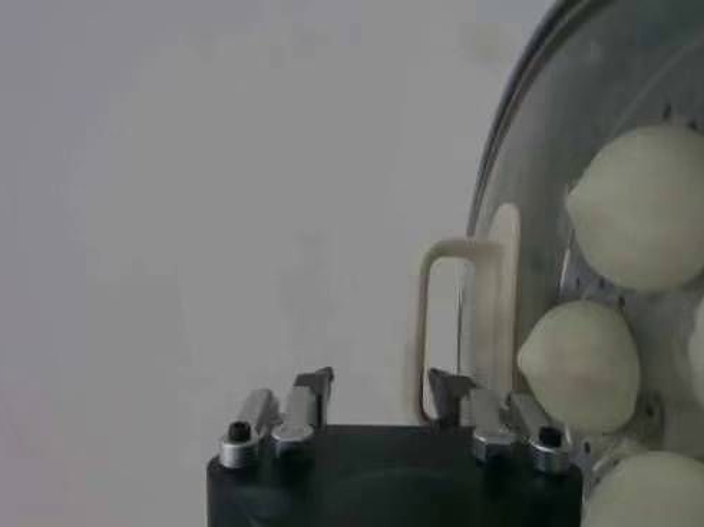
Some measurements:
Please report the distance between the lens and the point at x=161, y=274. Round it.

53 cm

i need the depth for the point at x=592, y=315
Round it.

24 cm

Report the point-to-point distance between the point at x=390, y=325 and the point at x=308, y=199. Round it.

17 cm

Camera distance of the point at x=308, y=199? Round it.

55 cm

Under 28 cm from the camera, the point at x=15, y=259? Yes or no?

no

